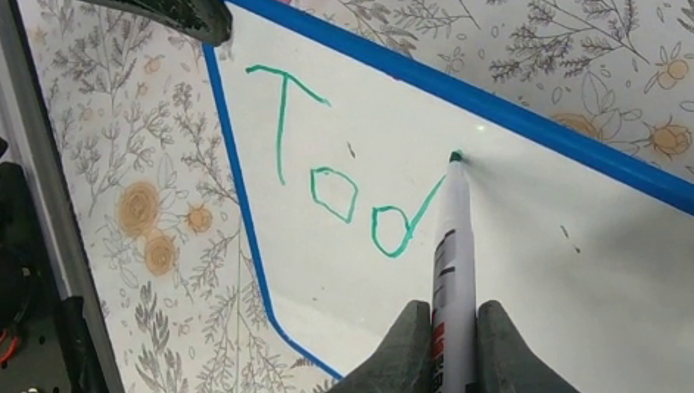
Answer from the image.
which nearer the white marker near (453, 273) vs the point at (142, 380): white marker near (453, 273)
which nearer the point at (484, 75) vs the point at (391, 275): point at (391, 275)
which nearer the point at (209, 100) vs the point at (261, 256): point at (261, 256)
which nearer the point at (494, 264) vs the point at (173, 39): point at (494, 264)
line length the white marker near (453, 273) to the point at (209, 100) (centimetres): 35.5
